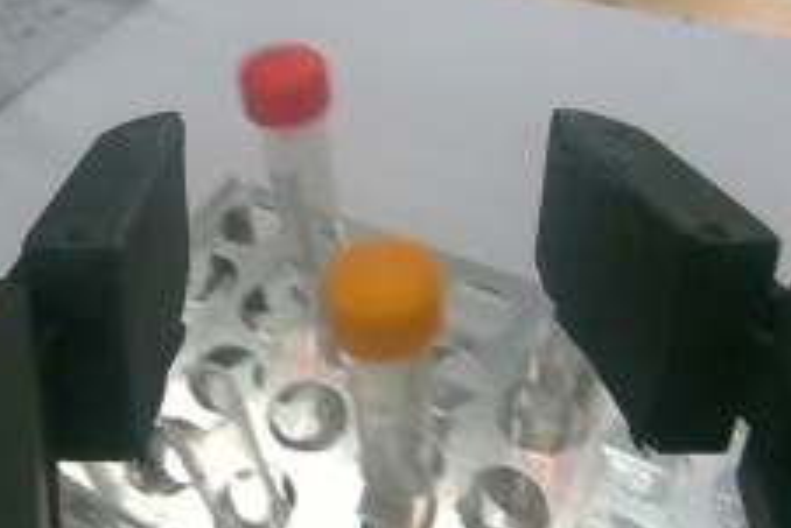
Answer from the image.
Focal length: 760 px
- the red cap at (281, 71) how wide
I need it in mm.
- ~19 mm
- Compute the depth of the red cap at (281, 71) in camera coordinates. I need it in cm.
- ~17.4 cm
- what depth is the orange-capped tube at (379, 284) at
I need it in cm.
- ~13.0 cm
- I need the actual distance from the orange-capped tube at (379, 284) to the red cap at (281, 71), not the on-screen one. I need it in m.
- ~0.064 m
